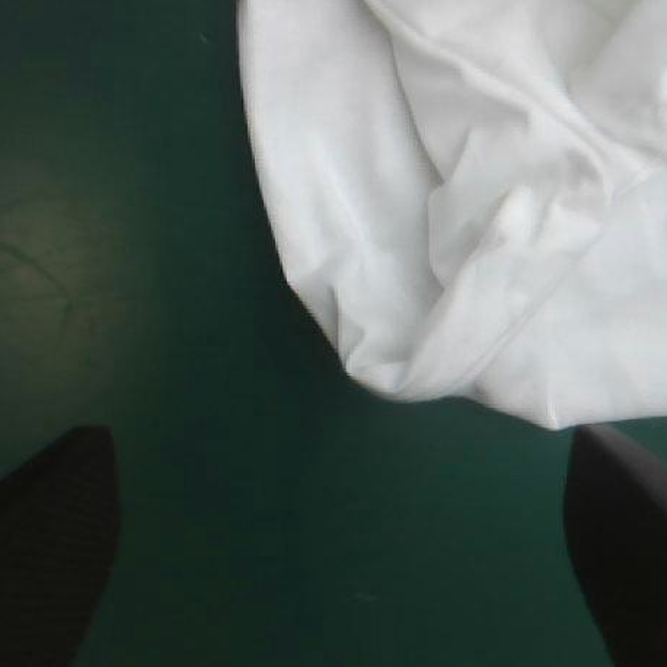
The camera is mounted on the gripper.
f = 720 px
From the fingertips, how far forward (along the gripper axis) is the cloth seen at (536, 181)? (Unit: m)
Measured along the approach axis, the fingertips are short of the cloth seen at (536, 181) by 0.103 m.
up/down in my cam frame to face the cloth seen at (536, 181)
For the jaws to point directly at the cloth seen at (536, 181), the camera frame direction is up.
sideways offset the cloth seen at (536, 181) vs gripper
(Unit: m)
I need to move sideways to line up with the cloth seen at (536, 181), and the move is 0.056 m to the right.
